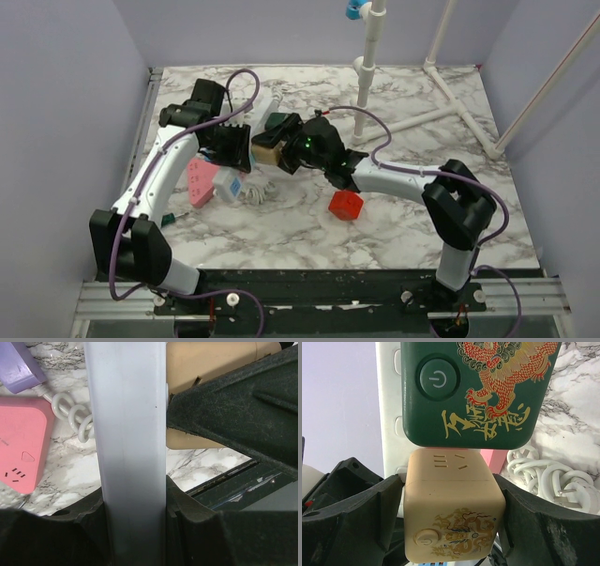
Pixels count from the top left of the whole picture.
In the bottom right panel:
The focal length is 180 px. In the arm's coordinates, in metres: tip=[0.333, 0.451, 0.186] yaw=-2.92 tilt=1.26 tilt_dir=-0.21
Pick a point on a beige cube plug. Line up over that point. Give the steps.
Beige cube plug: at (453, 510)
Where the gripper would land: (590, 449)
Offset right in the picture ≈ 0.053 m, ignoring height (the point only appears left of the landing spot because of the viewpoint)
Offset up in the picture ≈ 0.016 m, ignoring height (the point only appears below the landing spot because of the viewpoint)
Picture right, in the arm's axes = (cos(yaw), sin(yaw)) = (cos(-2.92), sin(-2.92)) = (-0.976, -0.220)
Picture up, in the arm's axes = (-sin(yaw), cos(yaw)) = (0.220, -0.976)
Move = offset right × picture right + offset up × picture up = 0.053 × (-0.976, -0.220) + 0.016 × (0.220, -0.976) = (-0.048, -0.027) m
New position = tip + move = (0.333, 0.451) + (-0.048, -0.027) = (0.285, 0.424) m
Distance to move = √((-0.048)² + (-0.027)²) = 0.055 m
Lined up before the move (within 0.02 m)? 0.055 ≥ 0.02, so no
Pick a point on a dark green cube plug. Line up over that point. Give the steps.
Dark green cube plug: at (474, 388)
Where the gripper would land: (590, 449)
Offset right in the picture ≈ 0.042 m, ignoring height (the point only appears left of the landing spot because of the viewpoint)
Offset up in the picture ≈ 0.074 m
Picture right, in the arm's axes = (cos(yaw), sin(yaw)) = (cos(-2.92), sin(-2.92)) = (-0.976, -0.220)
Picture up, in the arm's axes = (-sin(yaw), cos(yaw)) = (0.220, -0.976)
Move = offset right × picture right + offset up × picture up = 0.042 × (-0.976, -0.220) + 0.074 × (0.220, -0.976) = (-0.025, -0.081) m
New position = tip + move = (0.333, 0.451) + (-0.025, -0.081) = (0.308, 0.370) m
Distance to move = √((-0.025)² + (-0.081)²) = 0.085 m
Lined up before the move (within 0.02 m)? 0.085 ≥ 0.02, so no
